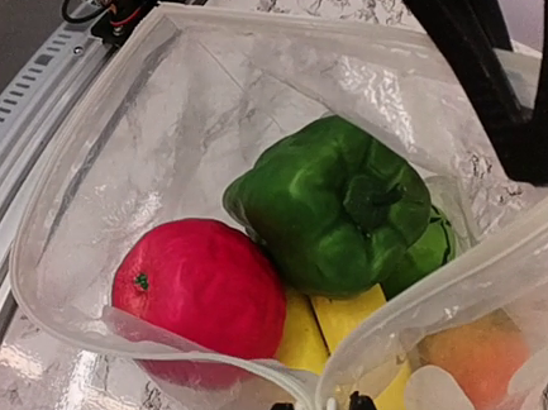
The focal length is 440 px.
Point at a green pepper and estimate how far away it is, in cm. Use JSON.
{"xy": [334, 204], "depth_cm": 16.2}
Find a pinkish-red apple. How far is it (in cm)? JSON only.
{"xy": [200, 285], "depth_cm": 15.4}
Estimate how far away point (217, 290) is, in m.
0.155
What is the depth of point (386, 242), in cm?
16.4
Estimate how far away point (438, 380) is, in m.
0.166
